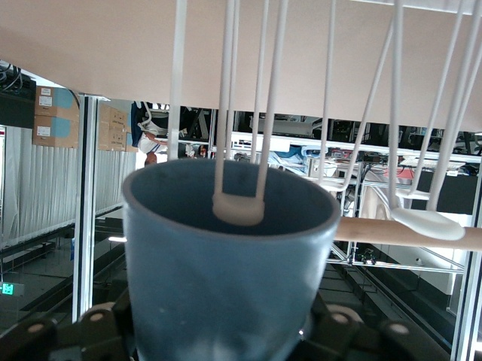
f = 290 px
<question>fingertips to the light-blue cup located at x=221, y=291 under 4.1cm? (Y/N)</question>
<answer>N</answer>
